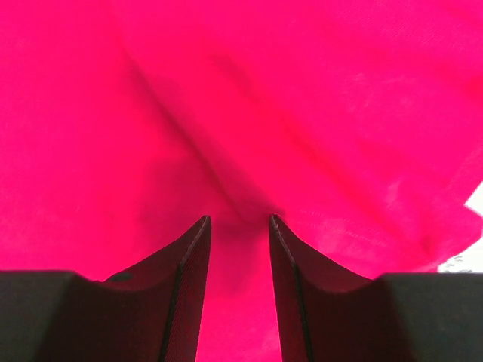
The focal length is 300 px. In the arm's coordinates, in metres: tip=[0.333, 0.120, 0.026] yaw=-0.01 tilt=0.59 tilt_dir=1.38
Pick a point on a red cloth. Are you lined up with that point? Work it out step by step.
Red cloth: pixel (156, 115)
Going straight down, the gripper lands at: (236, 213)
Offset right in the picture ≈ -0.039 m
Offset up in the picture ≈ 0.053 m
Picture right, in the arm's axes = (cos(yaw), sin(yaw)) = (cos(-0.01), sin(-0.01)) = (1.000, -0.010)
Picture up, in the arm's axes = (-sin(yaw), cos(yaw)) = (0.010, 1.000)
Move = offset right · picture right + offset up · picture up = -0.039 · (1.000, -0.010) + 0.053 · (0.010, 1.000) = (-0.038, 0.053) m
Target = tip + move = (0.333, 0.120) + (-0.038, 0.053) = (0.295, 0.173) m
Distance to move = √((-0.038)² + 0.053²) = 0.065 m
Lined up (within 0.02 m)? 0.065 ≥ 0.02, so no
